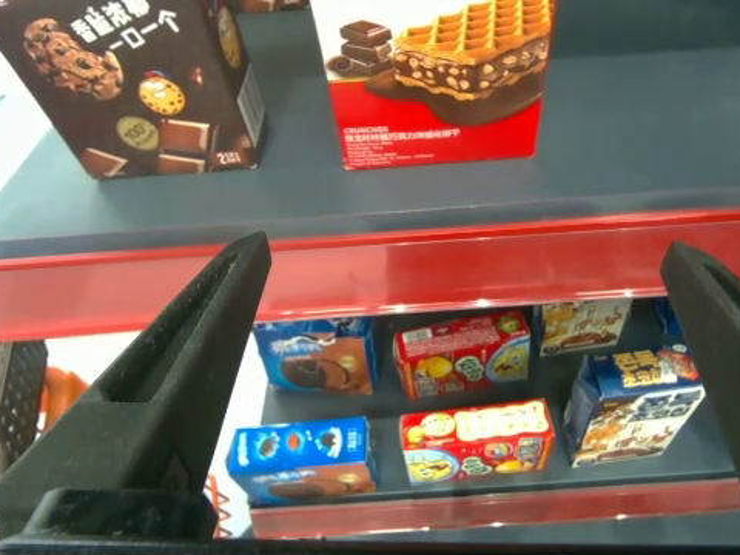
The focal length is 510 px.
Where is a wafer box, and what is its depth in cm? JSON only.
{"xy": [433, 63], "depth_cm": 22.3}
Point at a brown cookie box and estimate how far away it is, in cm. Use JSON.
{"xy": [133, 67], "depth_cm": 20.8}
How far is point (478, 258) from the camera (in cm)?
22.7
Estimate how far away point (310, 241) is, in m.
0.23
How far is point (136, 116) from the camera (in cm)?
22.6
